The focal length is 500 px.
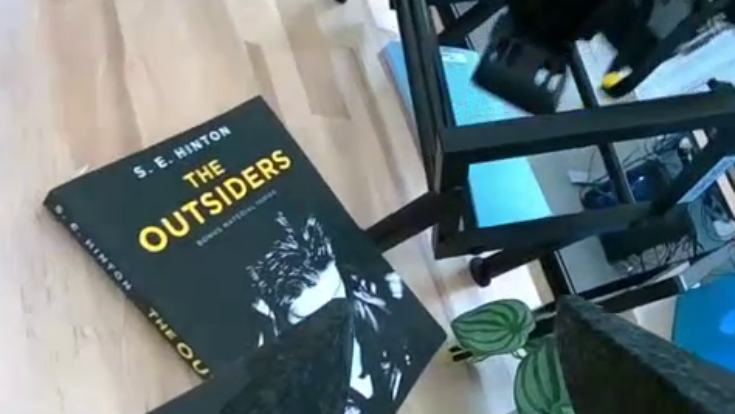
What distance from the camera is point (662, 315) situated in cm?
33.1

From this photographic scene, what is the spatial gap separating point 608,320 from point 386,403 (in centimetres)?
24.9

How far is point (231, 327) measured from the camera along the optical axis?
0.873 feet

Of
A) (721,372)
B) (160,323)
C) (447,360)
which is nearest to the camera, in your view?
(721,372)

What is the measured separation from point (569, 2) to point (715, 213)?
9.675ft

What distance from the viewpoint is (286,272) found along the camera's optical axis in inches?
11.87

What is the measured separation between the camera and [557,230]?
0.337 m

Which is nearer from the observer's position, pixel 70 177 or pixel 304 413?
pixel 304 413

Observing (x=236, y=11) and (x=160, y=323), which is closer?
(x=160, y=323)

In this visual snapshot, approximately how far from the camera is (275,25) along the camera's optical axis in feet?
1.378

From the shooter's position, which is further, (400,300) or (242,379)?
(400,300)

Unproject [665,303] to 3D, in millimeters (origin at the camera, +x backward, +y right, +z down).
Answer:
(-344, 218, 70)

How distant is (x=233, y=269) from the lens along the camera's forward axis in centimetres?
28.0

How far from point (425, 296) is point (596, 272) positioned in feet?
8.249

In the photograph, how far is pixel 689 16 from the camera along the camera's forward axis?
28.4cm

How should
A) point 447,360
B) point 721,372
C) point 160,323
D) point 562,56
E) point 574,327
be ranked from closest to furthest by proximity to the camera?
point 721,372 < point 574,327 < point 160,323 < point 562,56 < point 447,360

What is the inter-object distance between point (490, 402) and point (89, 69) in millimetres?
363

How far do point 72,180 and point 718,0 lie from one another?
1.148 feet

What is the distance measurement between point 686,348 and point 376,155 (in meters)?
0.275

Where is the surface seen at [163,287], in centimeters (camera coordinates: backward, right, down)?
(-25.3, -9.9, 4.0)

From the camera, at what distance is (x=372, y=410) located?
0.302 m

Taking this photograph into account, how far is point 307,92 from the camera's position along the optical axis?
0.411 metres

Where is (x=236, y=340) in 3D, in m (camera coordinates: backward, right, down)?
(-0.265, -0.067, 0.069)
